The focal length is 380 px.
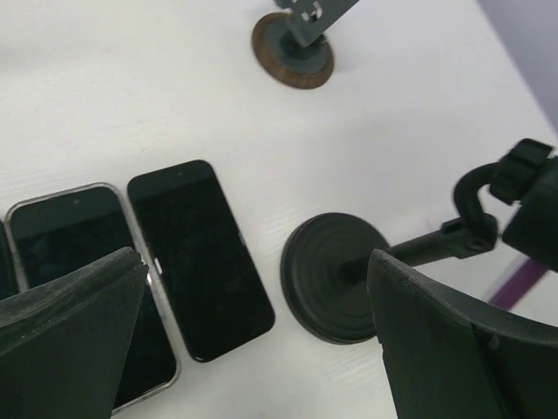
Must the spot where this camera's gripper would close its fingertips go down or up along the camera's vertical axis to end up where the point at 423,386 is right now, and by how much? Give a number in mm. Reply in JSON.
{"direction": "down", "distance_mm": 26}

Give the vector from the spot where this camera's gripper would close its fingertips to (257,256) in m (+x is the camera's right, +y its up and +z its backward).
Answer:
(-0.008, -0.020, -0.160)

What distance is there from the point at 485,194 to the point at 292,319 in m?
0.28

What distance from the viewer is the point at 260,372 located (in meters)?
0.28

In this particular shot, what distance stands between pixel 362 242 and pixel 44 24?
32.5 cm

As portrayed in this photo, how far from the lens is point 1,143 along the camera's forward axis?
0.26 metres

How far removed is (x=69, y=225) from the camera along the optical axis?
0.26 m

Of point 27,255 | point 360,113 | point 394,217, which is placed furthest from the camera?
point 360,113

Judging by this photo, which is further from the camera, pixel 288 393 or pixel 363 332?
pixel 363 332

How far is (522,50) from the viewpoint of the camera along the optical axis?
1.897ft

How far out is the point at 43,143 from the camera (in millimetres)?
274

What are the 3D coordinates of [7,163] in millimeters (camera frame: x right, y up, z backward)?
(-193, 32, -260)

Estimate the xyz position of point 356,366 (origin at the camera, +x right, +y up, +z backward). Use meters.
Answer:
(0.063, -0.129, -0.311)

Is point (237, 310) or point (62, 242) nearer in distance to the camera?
point (62, 242)

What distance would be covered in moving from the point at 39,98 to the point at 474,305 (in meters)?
0.32

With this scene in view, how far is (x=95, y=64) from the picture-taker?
0.31 meters

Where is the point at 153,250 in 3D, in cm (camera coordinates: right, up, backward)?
(-9.2, -3.0, -27.2)

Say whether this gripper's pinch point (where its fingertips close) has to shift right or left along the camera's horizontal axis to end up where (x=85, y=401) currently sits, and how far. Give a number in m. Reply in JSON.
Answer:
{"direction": "left", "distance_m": 0.043}

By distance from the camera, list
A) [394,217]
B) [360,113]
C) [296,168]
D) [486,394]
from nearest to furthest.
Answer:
1. [486,394]
2. [296,168]
3. [394,217]
4. [360,113]

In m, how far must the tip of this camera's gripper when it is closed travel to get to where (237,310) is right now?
0.15

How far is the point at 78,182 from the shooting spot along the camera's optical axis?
0.900ft

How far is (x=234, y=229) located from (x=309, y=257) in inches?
2.64

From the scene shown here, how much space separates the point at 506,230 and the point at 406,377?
0.07 metres

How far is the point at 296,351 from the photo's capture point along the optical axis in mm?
296

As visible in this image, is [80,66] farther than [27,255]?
Yes

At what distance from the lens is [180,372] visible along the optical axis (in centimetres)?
25.6

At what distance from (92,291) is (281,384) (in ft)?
0.71
